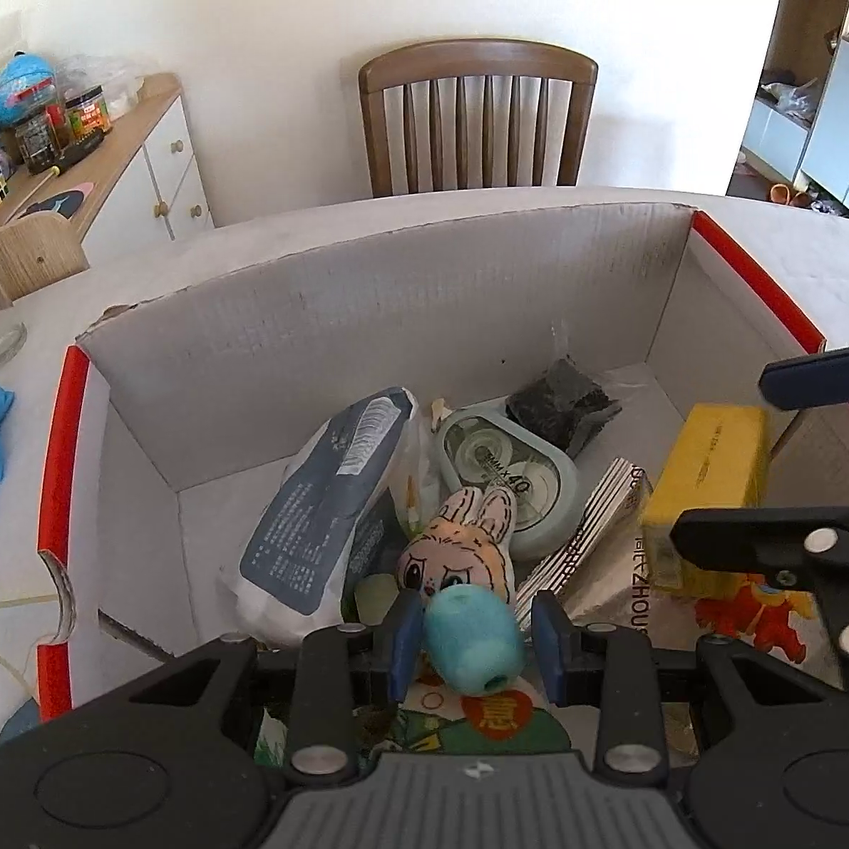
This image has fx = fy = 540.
Along the viewing direction, how far away is the bunny plush at (465, 545)? (in centimeters) Round it. 19 centimeters
Is the width of the teal egg-shaped toy at (472, 641) above 1 centimeter? Yes
I want to know how far the yellow box at (718, 461) is from the camera. (in centimeters) Round it. 16 centimeters
